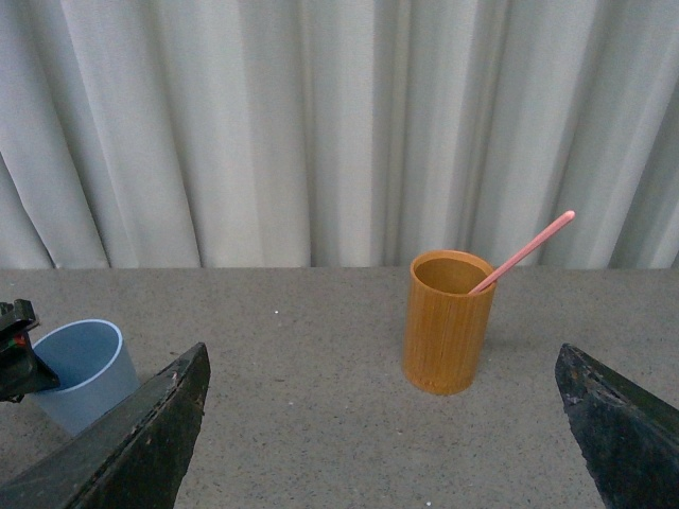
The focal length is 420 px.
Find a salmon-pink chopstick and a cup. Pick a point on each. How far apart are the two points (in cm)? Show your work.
Salmon-pink chopstick: at (567, 216), depth: about 32.6 cm
Cup: at (447, 320), depth: about 38.6 cm
Difference across the image: about 11.9 cm
Depth difference = 38.6 - 32.6 = 6.0 cm
Straight-line distance = sqrt(difference across the image^2 + depth difference^2) = sqrt(11.9^2 + 6.0^2) = 13.3 cm
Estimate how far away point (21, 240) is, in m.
0.621
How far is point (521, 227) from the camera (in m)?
0.630
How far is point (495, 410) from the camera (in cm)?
42.0
